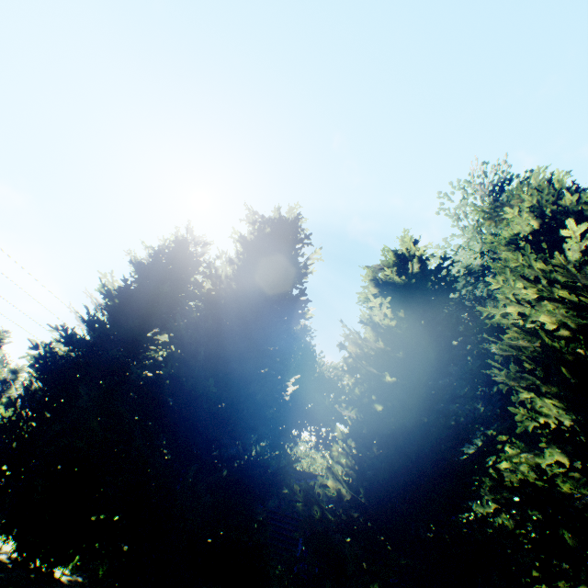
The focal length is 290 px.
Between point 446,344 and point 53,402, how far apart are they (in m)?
11.3

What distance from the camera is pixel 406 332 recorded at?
7.96 meters

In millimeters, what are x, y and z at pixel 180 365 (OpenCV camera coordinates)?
(-3002, 1884, 7777)

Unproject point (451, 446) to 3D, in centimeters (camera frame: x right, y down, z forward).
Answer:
(298, 289, 555)

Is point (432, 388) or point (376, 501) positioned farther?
point (432, 388)

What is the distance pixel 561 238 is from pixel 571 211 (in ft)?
3.62

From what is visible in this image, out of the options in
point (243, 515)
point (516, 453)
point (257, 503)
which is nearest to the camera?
point (243, 515)

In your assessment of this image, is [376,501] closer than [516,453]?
Yes

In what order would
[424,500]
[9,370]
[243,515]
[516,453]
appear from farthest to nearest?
[9,370], [516,453], [243,515], [424,500]

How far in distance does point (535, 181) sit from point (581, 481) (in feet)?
38.1

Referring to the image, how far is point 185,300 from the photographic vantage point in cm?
1058

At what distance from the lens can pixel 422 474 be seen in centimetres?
598

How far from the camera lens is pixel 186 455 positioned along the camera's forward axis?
7.61 metres

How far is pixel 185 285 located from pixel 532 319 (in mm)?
11879

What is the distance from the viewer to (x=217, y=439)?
7.14 metres

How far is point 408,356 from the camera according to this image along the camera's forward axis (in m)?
7.18

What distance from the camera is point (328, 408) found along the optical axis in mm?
7184

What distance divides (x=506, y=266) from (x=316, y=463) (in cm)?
7215

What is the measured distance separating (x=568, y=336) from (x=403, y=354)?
452cm

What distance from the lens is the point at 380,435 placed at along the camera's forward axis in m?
6.58

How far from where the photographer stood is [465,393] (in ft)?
23.8

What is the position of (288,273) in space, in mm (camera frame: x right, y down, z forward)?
(-183, -750, 10664)

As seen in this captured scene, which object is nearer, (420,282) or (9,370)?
(420,282)
